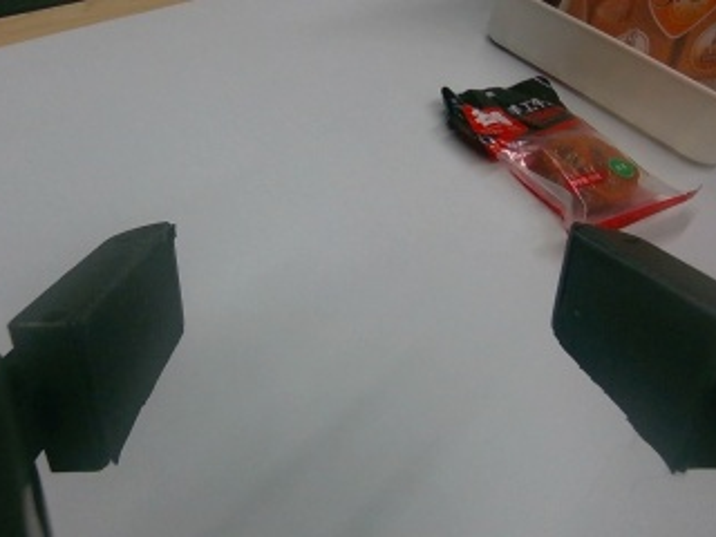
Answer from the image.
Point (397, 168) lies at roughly 30.3 centimetres from the camera.
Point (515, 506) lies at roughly 19.2 centimetres from the camera.
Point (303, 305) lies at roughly 23.1 centimetres from the camera.
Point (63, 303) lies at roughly 6.8 centimetres from the camera.
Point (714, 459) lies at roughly 7.5 centimetres from the camera.
